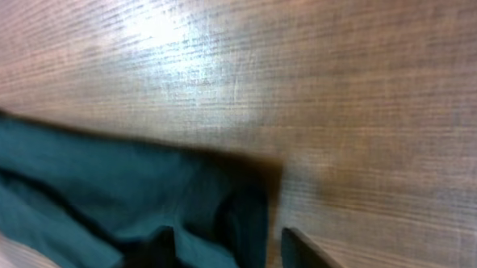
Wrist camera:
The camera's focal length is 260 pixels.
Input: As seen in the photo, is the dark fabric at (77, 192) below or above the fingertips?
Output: above
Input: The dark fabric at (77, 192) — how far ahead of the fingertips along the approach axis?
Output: about 8.2 centimeters
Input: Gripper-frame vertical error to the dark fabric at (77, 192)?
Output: down 3.9 centimeters
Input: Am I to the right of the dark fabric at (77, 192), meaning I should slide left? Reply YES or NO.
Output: YES
